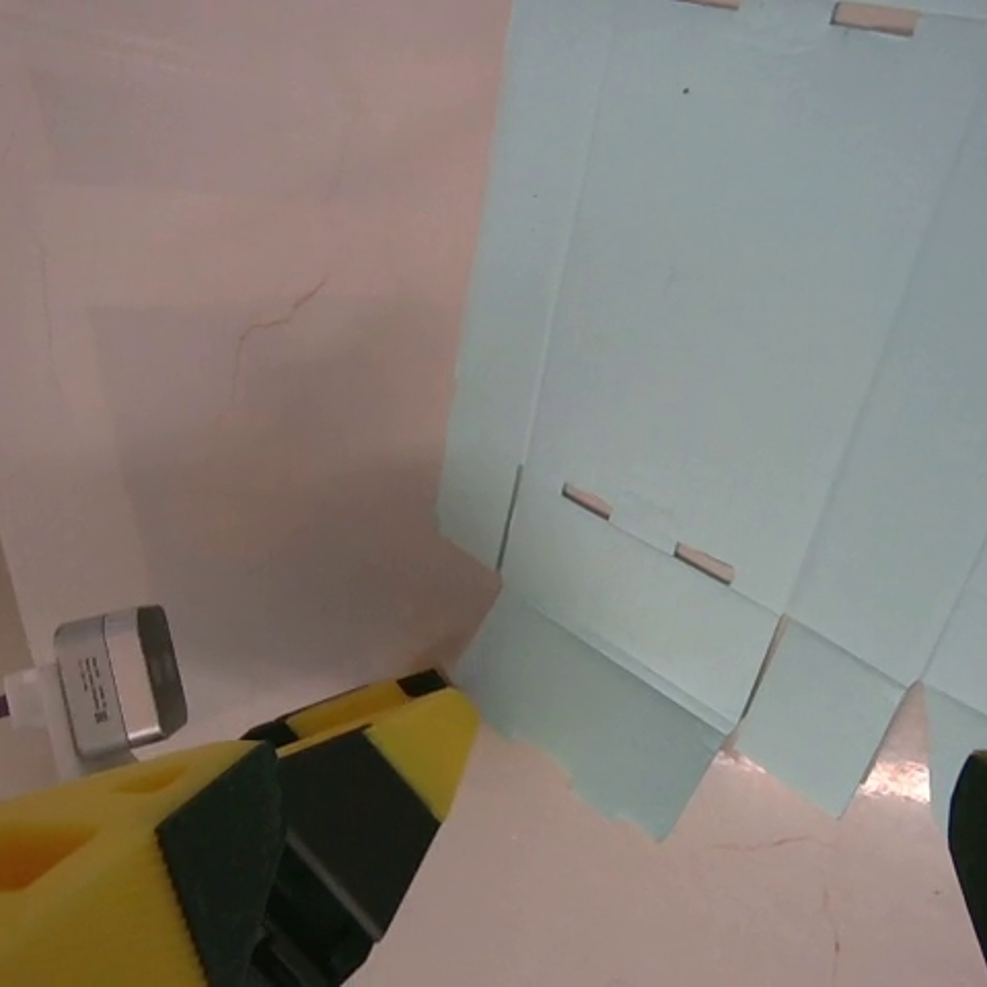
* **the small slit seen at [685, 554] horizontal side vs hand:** right
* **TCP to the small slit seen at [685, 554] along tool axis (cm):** 14.2
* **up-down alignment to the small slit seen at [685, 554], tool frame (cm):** down by 5.4
